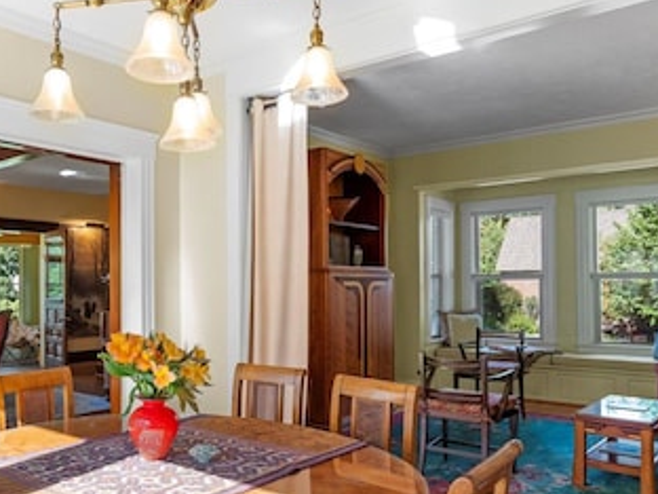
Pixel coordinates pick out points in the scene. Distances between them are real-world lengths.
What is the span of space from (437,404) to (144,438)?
2.81m

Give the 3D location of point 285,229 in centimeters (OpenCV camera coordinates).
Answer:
(-30, -11, 401)

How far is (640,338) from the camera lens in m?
6.63

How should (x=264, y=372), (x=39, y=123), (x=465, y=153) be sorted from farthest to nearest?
(x=465, y=153), (x=39, y=123), (x=264, y=372)

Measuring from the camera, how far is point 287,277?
13.2 feet

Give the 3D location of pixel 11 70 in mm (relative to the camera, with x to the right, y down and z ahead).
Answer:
(-1792, -989, 3328)

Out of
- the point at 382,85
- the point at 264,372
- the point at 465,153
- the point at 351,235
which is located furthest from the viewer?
the point at 465,153

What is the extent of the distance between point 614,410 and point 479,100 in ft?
8.45

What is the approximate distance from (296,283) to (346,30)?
1548 mm

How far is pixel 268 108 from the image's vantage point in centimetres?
410

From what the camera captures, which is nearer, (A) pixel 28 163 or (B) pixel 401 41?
(B) pixel 401 41

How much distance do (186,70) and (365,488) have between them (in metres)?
1.22

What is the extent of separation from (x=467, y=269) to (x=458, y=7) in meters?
4.46

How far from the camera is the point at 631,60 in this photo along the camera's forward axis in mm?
4599

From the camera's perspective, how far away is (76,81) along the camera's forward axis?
145 inches

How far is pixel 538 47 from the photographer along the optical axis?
13.9 ft

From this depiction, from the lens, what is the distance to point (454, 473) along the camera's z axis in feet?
13.3

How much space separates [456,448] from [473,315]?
1874 mm

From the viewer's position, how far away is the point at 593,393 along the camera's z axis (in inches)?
256

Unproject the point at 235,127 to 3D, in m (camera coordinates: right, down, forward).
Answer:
(-0.64, -0.78, 4.11)

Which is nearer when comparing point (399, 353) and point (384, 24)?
point (384, 24)

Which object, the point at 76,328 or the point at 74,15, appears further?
the point at 76,328

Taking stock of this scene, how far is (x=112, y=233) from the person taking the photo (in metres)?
4.15
